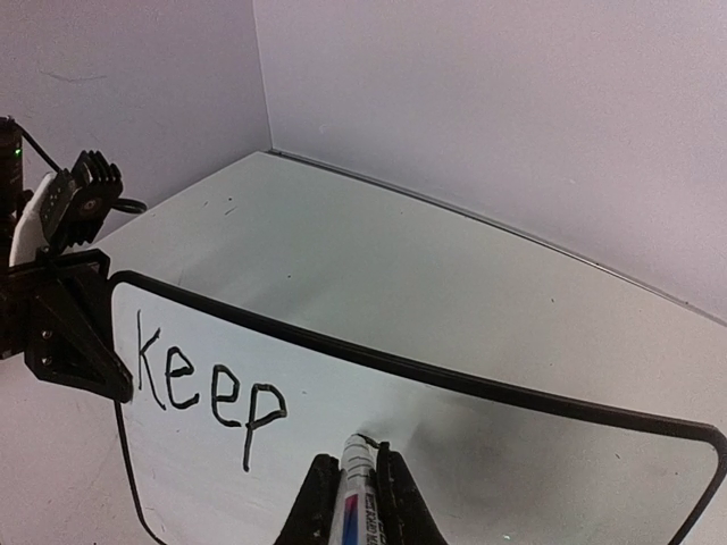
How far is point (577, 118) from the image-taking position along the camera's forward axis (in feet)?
1.351

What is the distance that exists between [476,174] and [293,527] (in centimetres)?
56.7

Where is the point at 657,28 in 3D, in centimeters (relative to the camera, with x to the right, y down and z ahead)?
(33.2, -27.0, 28.2)

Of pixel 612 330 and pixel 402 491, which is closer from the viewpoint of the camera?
pixel 402 491

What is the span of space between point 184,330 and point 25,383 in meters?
0.394

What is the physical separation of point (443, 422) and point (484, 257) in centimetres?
39.3

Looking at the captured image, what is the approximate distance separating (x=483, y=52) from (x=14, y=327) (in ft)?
1.847

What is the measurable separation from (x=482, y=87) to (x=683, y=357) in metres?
0.429

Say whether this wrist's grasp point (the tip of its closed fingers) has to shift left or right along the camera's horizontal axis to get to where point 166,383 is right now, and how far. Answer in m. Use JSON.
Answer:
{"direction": "left", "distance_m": 0.097}

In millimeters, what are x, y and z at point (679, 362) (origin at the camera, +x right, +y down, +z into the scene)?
(370, 101, 333)

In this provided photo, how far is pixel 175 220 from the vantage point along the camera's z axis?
1.977 ft

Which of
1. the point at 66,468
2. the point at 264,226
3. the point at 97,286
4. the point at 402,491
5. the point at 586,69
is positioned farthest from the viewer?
the point at 264,226

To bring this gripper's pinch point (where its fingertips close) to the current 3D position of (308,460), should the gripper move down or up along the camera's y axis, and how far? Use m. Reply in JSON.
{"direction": "down", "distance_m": 0.027}

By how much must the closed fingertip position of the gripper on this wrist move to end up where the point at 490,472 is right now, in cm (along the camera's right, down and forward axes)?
(4.6, 2.1, 3.0)

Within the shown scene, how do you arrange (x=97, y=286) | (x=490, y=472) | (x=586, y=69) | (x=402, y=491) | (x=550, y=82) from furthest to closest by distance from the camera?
(x=550, y=82)
(x=586, y=69)
(x=97, y=286)
(x=490, y=472)
(x=402, y=491)

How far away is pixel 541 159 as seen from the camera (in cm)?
47.6

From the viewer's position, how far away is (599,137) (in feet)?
1.331

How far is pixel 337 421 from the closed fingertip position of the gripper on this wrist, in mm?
49

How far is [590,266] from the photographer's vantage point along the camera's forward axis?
18.22 inches

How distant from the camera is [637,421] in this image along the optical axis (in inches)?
4.05

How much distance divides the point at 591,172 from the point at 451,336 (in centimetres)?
29.0

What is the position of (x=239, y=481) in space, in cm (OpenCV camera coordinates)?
(-5.7, 10.3, 17.0)

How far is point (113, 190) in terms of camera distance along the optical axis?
180 millimetres

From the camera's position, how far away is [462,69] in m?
0.475

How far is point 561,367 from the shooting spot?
0.353 meters

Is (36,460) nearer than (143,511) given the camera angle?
No

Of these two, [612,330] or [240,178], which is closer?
[612,330]
